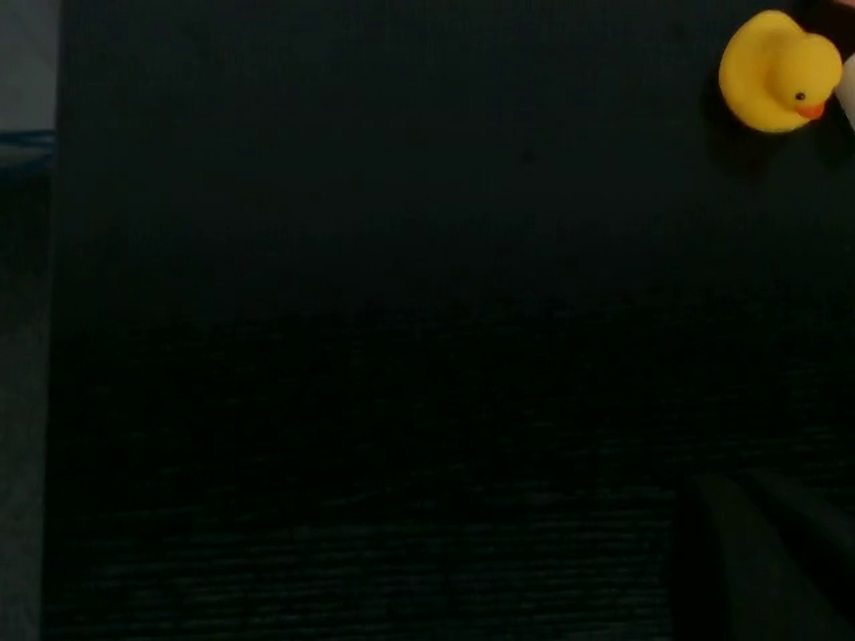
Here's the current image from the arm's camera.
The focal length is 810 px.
[INFO] the yellow duck - width: 2.2 in.
